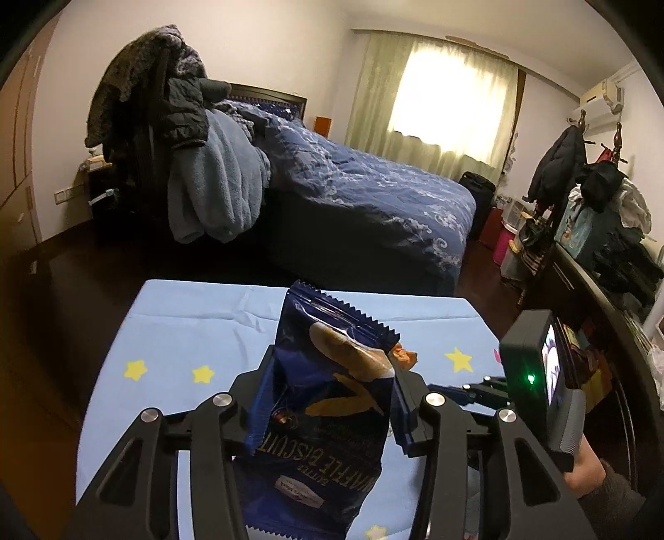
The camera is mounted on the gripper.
Operator: closer one? the spot at (310,95) / the spot at (143,165)
Answer in JSON.
Robot: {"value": "spot at (143,165)"}
Operator: Is the spot at (380,186) more than 40 centimeters from where the picture was taken? Answer in JSON.
Robot: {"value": true}
Operator: Can you tell me whether the spot at (534,273) or the spot at (408,423) is closer to the camera? Answer in JSON.
Robot: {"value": "spot at (408,423)"}
Operator: Estimate how far from the lens the spot at (390,132) is. Measure in centimetres. Answer in JSON.
Robot: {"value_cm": 279}
Operator: What's the depth to the spot at (386,79)? Measure in centimetres. Answer in JSON.
Robot: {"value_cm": 244}
Operator: How far apart are the spot at (390,132) and the spot at (408,423) in real space, point to point? Measure in centimetres. Answer in JSON.
Robot: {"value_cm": 348}
Operator: What is the Euclidean distance between the spot at (380,186) and the spot at (534,273)? Measure in centimetres. Answer in JSON.
Robot: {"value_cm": 155}
Operator: Distance of the spot at (310,95) relative to the spot at (386,79)? Measure in centimetres. Answer in JSON.
Robot: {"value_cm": 105}
